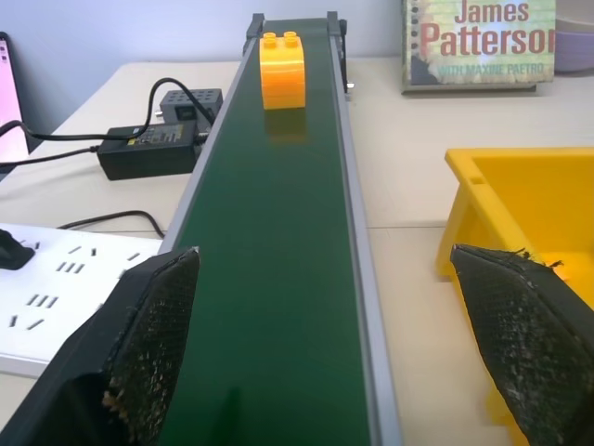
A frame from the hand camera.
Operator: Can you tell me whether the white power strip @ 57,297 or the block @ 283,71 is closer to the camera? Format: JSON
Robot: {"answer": "white power strip"}
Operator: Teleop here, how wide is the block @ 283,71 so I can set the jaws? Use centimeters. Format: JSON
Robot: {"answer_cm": 3.2}
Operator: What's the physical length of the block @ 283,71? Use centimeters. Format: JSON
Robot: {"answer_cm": 5.5}
